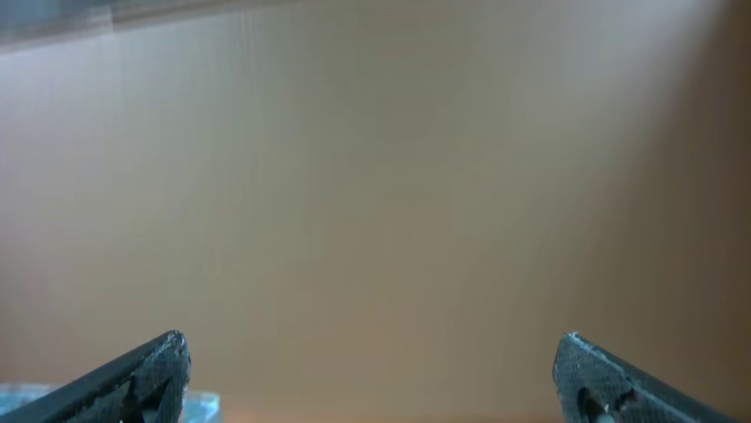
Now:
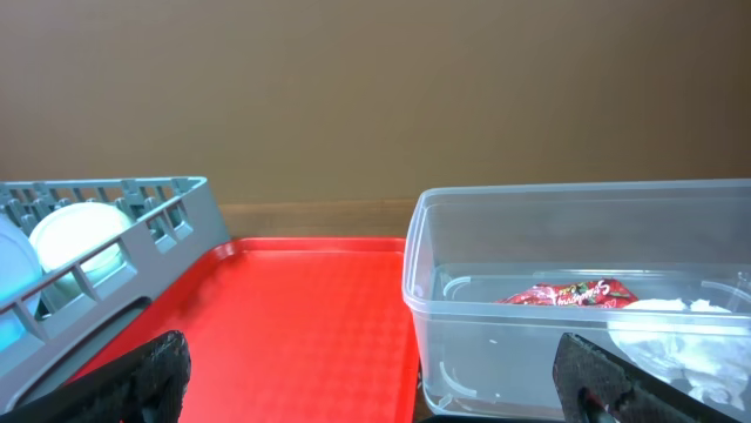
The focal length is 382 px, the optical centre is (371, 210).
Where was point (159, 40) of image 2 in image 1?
[194, 269]
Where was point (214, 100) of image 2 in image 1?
[232, 319]
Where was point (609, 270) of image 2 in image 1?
out of view
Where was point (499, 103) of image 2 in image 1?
[482, 335]
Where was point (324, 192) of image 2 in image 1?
[325, 408]
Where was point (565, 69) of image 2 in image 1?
[533, 310]
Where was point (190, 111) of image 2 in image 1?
[209, 327]
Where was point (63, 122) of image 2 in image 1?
[89, 331]
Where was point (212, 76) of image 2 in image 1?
[235, 300]
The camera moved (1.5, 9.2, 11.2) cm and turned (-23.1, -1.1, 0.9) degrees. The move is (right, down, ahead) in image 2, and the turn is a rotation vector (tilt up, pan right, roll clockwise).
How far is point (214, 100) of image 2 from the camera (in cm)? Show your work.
In image 1: (232, 319)
Lens distortion: small
With the camera's turn undone = (232, 319) rotated by (23.1, 1.1, -0.9) degrees = (245, 164)
Disparity in y = 164 - 100 = 64 px
Pixels from centre = 164 - 210 = -46 px
Depth = (focal length * move down - pixels from centre * move ahead) / disparity = (382 * 9.2 - (-46) * 11.2) / 64 = (3514.4 - (-515.2)) / 64 = 4029.6 / 64 = 63.0 cm
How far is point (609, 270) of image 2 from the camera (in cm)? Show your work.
In image 1: out of view, so can't triangulate
Estimated depth ~ 38.2 cm
